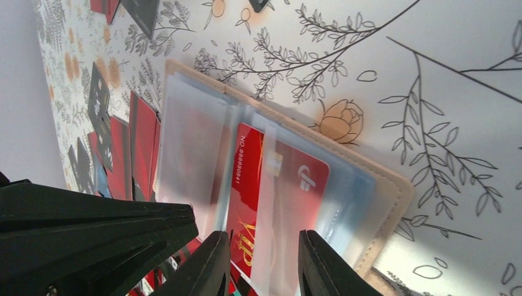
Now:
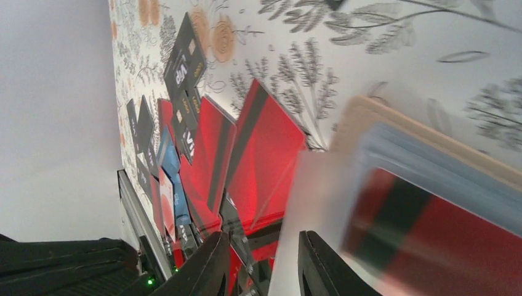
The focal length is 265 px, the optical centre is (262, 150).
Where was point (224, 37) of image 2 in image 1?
[114, 71]
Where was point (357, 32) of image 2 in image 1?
[159, 47]
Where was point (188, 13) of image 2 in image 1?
[94, 62]
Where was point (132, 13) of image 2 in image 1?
[62, 74]
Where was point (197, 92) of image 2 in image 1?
[108, 114]
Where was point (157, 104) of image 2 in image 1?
[88, 139]
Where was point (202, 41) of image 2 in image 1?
[105, 78]
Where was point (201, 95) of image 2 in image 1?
[110, 115]
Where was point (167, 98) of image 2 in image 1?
[93, 130]
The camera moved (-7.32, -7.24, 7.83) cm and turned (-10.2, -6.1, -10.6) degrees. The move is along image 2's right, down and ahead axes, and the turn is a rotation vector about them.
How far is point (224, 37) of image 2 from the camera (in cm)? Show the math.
Same point in image 1: (114, 71)
Lens distortion: small
Without the rotation = (114, 71) rotated by (10.2, 6.1, 10.6) degrees = (160, -3)
Disparity in x = 160 - 224 = -64 px
Pixels from centre = 160 - 262 = -102 px
Depth = (focal length · move right - pixels from centre · move ahead) / disparity = (265 · (-7.32) - (-102) · 7.83) / (-64) = (-1939.8 - (-798.66)) / (-64) = -1141.14 / (-64) = 17.8 cm
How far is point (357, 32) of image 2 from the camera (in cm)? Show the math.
Same point in image 1: (159, 47)
Lens distortion: small
Without the rotation = (159, 47) rotated by (10.2, 6.1, 10.6) degrees = (208, -24)
Disparity in x = 208 - 357 = -149 px
Pixels from centre = 208 - 262 = -54 px
Depth = (focal length · move right - pixels from centre · move ahead) / disparity = (265 · (-7.32) - (-54) · 7.83) / (-149) = (-1939.8 - (-422.82)) / (-149) = -1516.98 / (-149) = 10.2 cm
